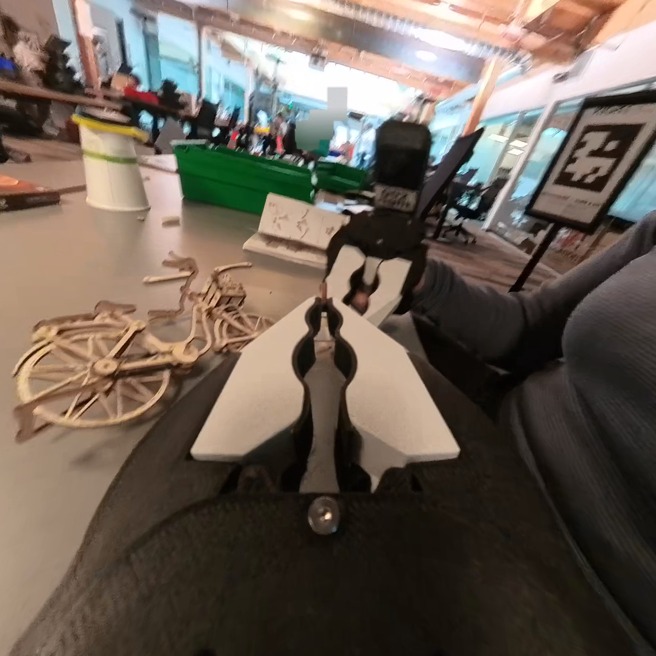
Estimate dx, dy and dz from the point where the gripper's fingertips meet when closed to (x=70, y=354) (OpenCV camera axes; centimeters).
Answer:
(-14.9, 3.0, 0.7)

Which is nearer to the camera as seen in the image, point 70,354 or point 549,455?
point 70,354

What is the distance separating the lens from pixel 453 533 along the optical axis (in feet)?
0.157

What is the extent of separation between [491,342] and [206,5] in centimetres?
725.4

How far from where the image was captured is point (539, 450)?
250 mm

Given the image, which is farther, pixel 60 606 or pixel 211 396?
pixel 211 396

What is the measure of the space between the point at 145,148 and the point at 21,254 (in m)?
6.229

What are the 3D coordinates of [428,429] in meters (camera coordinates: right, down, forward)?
(0.026, 0.026, 0.070)

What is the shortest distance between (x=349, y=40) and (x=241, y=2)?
6.140 ft

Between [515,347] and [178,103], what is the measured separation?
5.030m

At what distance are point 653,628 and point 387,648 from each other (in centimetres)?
26.7

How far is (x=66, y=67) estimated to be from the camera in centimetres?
240.0

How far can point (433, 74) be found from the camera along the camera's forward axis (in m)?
4.990

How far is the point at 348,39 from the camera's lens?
4759 mm

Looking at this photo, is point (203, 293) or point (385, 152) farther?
point (203, 293)

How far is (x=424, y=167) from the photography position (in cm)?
21.9

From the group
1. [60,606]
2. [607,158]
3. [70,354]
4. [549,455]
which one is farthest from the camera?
[607,158]

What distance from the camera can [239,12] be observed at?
15.272ft

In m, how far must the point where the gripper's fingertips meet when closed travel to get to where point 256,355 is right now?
0.068

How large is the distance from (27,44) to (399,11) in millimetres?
4761

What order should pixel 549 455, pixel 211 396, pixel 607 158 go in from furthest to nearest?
pixel 607 158 > pixel 549 455 > pixel 211 396

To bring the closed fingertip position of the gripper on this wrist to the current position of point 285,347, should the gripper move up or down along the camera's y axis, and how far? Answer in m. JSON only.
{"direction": "down", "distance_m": 0.022}

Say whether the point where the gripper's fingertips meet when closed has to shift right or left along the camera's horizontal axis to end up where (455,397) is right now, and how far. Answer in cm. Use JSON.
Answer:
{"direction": "right", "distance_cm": 3.6}

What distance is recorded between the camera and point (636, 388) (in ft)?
0.650

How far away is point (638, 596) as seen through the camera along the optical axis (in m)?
0.172

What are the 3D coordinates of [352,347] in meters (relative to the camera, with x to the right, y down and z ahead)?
(0.009, 0.007, 0.099)

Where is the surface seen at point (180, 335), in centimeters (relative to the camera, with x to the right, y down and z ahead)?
(-13.2, 0.6, 24.6)
